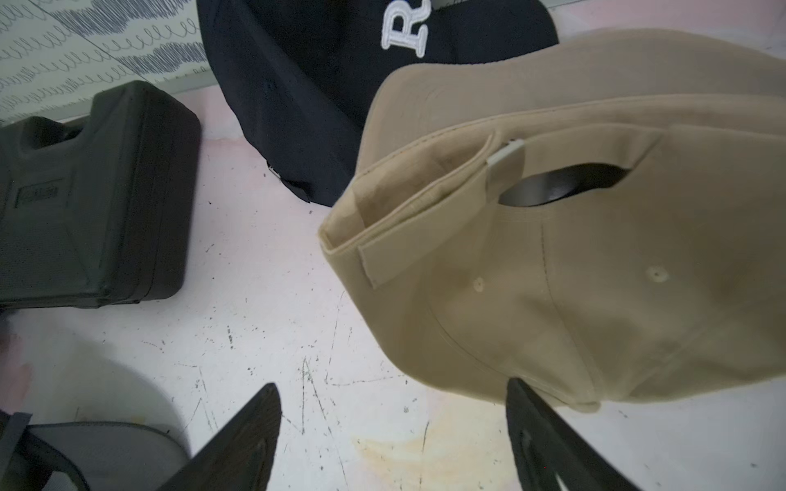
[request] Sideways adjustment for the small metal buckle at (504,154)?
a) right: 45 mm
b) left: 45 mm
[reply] a)
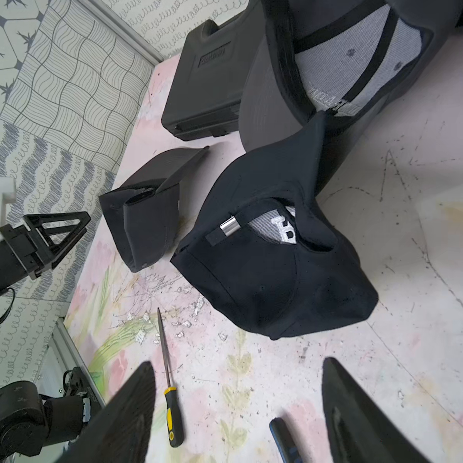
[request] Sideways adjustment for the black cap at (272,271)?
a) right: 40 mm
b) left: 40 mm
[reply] a)
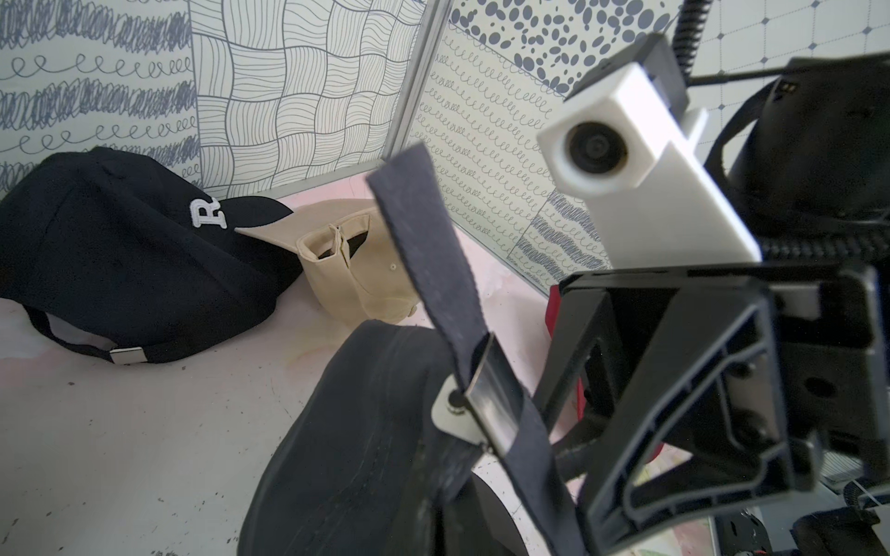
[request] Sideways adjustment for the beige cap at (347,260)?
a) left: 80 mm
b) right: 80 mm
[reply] a)
